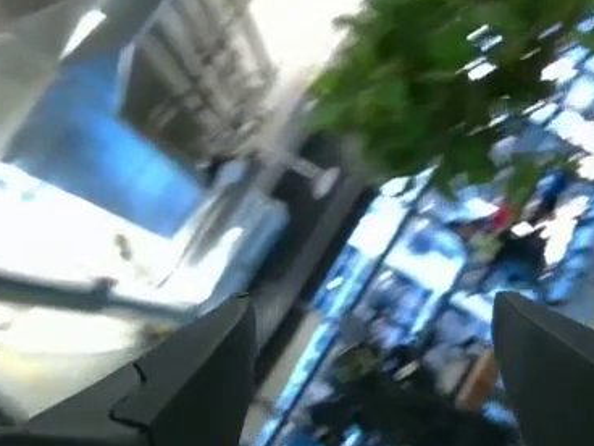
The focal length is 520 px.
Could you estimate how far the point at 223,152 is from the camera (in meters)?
3.90

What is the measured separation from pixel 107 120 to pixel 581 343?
2.48 metres

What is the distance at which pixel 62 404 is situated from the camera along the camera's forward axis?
0.218 ft

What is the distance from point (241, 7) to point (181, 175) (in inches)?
42.50

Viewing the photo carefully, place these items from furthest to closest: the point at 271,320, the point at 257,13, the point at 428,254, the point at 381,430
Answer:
the point at 271,320, the point at 428,254, the point at 257,13, the point at 381,430

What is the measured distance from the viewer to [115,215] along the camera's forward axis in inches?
110.74

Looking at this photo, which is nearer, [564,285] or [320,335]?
[564,285]

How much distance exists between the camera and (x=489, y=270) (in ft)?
14.33

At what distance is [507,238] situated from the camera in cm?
434.4

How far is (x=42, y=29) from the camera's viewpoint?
202.7 centimetres

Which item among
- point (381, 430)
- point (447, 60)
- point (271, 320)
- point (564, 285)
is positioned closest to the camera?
point (447, 60)

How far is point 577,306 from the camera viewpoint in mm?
3742

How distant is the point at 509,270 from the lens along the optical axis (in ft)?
14.15

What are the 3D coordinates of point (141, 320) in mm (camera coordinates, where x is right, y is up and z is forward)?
(-915, -580, 3181)

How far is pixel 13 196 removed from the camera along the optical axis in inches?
89.25

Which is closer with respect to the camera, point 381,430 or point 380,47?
point 380,47

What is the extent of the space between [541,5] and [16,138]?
6.730 feet

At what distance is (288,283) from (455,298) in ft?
5.18

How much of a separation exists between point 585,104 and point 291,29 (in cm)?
235.8

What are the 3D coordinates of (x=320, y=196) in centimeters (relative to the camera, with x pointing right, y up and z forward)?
(23.2, 24.9, 497.3)

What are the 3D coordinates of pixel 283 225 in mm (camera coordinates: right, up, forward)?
(-121, -25, 5173)

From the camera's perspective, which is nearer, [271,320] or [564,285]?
[564,285]

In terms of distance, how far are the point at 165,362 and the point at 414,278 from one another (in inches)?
184.97
